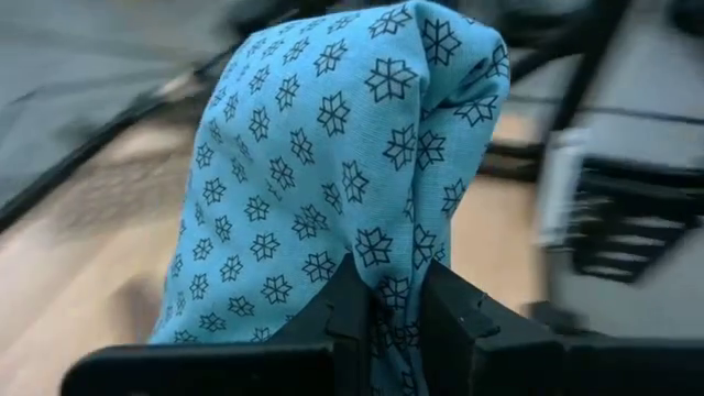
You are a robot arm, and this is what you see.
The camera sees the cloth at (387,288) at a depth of 0.08 metres.
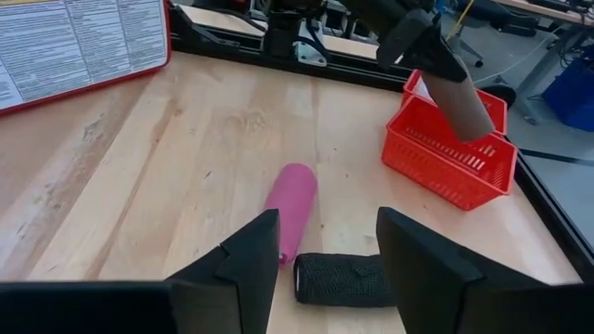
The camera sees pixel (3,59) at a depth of 0.29 metres.
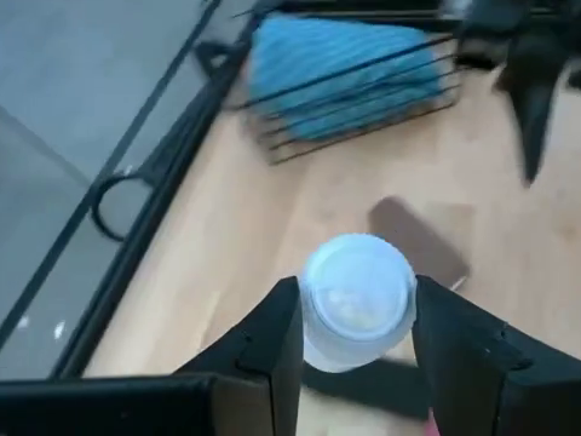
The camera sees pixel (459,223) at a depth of 0.38 metres.
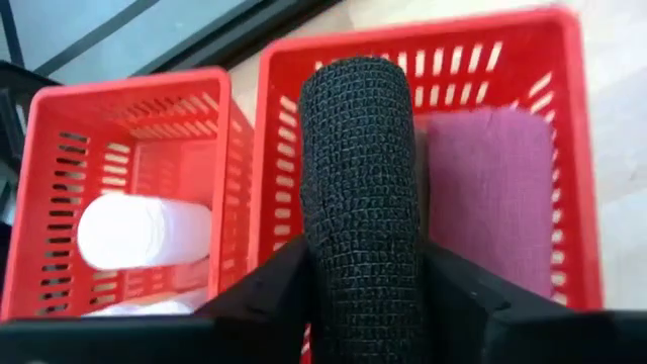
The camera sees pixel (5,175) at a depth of 0.20 metres.
